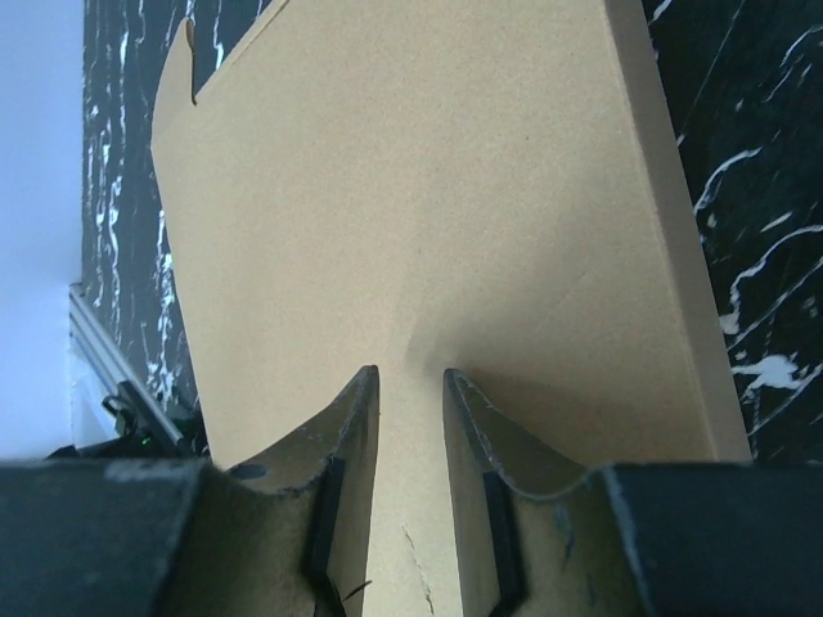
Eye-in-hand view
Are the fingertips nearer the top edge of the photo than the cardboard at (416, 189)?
no
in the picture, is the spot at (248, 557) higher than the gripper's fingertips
no
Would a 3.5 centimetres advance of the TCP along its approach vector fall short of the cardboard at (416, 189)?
yes
